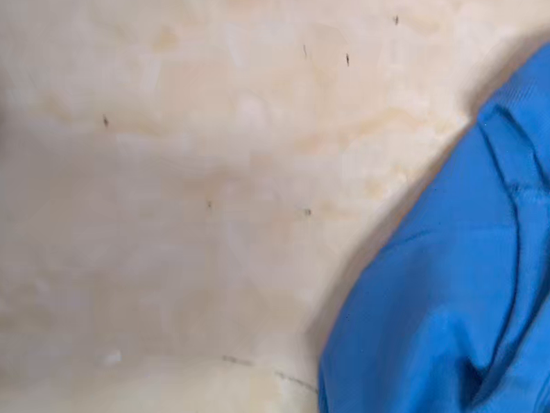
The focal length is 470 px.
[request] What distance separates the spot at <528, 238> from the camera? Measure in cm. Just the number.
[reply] 23
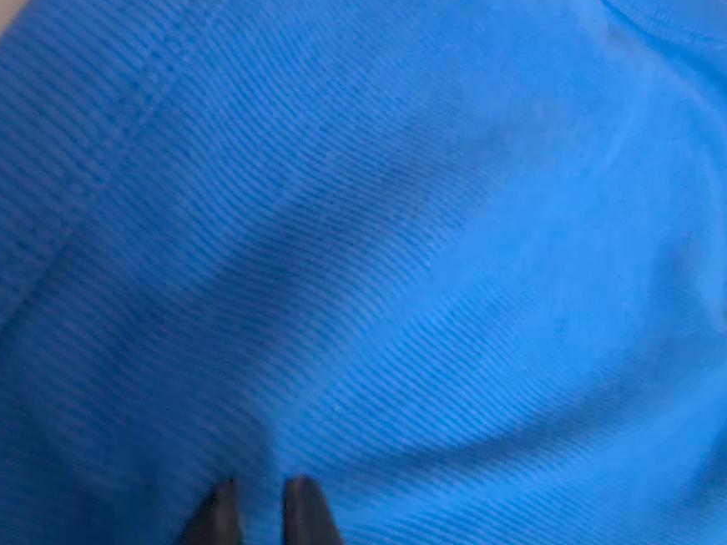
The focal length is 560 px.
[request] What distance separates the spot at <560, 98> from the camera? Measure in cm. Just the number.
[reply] 15
